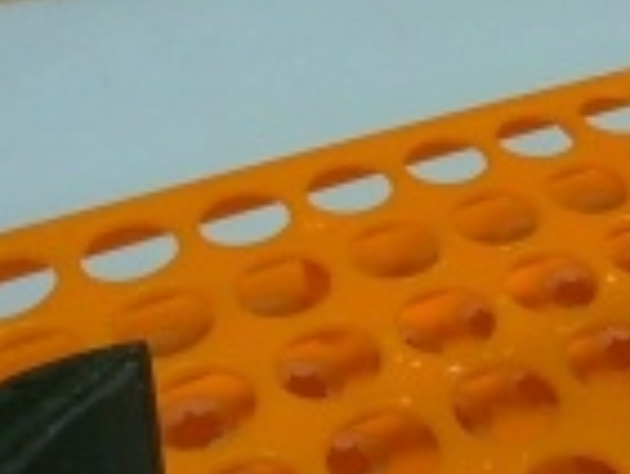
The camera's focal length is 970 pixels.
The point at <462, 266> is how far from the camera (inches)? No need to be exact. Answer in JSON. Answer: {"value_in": 7}
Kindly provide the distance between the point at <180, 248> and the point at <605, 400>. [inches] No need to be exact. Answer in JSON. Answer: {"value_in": 3}
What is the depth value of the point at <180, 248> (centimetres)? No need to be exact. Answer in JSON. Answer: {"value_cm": 20}
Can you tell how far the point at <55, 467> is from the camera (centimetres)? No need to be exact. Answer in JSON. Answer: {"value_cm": 7}
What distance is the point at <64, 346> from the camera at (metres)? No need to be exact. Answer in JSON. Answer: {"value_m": 0.18}
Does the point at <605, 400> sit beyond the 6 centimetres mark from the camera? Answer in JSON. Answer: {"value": true}
